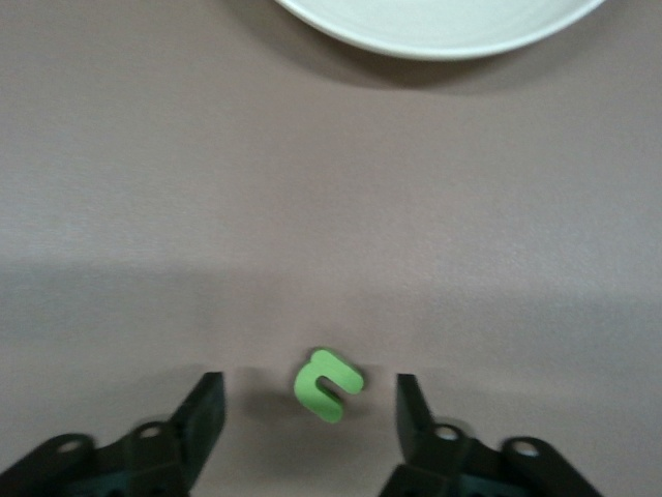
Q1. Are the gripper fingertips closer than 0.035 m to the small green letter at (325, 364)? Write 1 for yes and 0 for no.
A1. 1

